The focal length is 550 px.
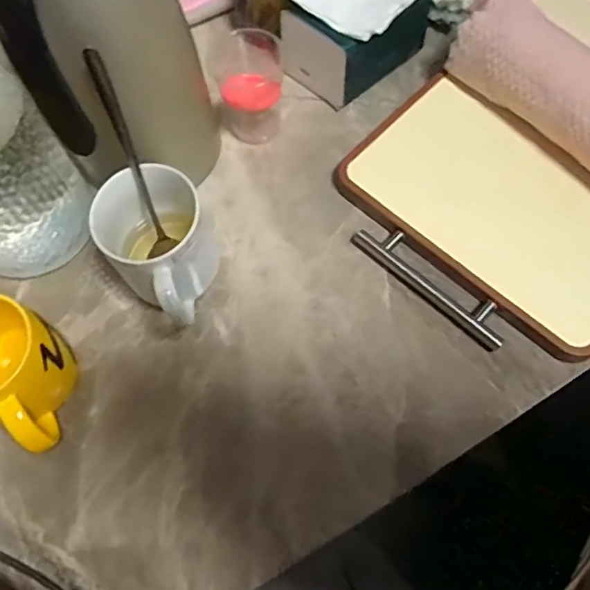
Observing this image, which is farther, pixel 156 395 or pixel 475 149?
pixel 475 149

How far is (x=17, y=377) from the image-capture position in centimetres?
38.3

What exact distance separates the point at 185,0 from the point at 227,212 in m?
0.262

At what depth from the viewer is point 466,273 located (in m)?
0.453

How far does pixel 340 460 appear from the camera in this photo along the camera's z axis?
41.7cm

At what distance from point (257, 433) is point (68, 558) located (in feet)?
0.525

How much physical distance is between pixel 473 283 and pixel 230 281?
0.206 m

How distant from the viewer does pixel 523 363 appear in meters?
0.440

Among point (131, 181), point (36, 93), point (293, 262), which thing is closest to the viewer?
point (36, 93)

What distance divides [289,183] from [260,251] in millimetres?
77

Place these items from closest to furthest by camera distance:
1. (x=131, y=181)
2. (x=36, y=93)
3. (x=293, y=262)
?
1. (x=36, y=93)
2. (x=131, y=181)
3. (x=293, y=262)

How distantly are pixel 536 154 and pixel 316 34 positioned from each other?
0.230m

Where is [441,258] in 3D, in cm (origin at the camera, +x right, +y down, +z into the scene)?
(12.5, -3.1, 46.9)

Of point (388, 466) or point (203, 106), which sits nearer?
point (388, 466)

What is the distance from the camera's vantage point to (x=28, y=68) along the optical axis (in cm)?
31.9

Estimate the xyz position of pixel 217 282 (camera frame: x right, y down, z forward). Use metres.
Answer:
(-0.068, -0.011, 0.479)

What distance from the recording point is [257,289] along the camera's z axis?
47.3 centimetres

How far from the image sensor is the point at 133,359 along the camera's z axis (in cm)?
45.4

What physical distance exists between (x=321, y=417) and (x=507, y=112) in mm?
329

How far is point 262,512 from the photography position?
40.4cm

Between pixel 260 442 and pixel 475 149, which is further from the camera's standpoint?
pixel 475 149

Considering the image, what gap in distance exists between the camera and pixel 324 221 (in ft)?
1.630

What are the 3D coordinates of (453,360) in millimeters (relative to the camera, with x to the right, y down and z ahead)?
(128, 53, 442)
